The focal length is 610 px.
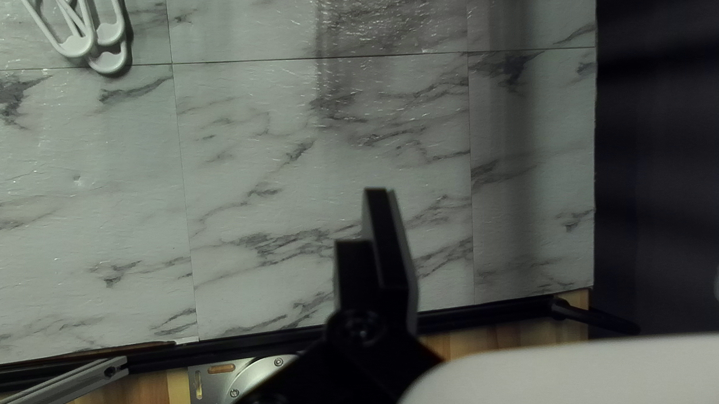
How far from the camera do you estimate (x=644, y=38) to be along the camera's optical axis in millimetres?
796

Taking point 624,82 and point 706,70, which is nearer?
point 706,70

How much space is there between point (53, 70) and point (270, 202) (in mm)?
240

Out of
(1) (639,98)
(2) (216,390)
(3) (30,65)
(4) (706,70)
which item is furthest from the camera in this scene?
(1) (639,98)

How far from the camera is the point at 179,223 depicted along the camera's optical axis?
596 millimetres

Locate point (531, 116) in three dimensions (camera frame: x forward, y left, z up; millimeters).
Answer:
(703, -190, 95)

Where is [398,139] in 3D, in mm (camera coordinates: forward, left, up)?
(657, -41, 66)

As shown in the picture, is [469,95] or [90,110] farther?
[469,95]

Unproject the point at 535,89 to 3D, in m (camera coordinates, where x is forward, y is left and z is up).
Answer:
(0.701, -0.194, 0.125)

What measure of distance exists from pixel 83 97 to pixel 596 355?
22.50 inches

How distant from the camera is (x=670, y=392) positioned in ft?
0.24

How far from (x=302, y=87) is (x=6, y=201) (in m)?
0.30

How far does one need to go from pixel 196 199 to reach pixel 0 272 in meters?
0.20

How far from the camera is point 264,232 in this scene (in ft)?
2.04

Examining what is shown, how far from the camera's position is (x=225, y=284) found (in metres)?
0.62

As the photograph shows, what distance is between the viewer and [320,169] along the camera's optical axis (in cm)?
63.4

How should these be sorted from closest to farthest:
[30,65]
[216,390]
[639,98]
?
[30,65] → [216,390] → [639,98]

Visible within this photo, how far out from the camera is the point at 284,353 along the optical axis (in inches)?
24.96

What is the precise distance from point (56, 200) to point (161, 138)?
0.377 feet

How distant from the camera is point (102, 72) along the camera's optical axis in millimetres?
558

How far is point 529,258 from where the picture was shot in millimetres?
720

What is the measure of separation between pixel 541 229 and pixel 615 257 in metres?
0.24
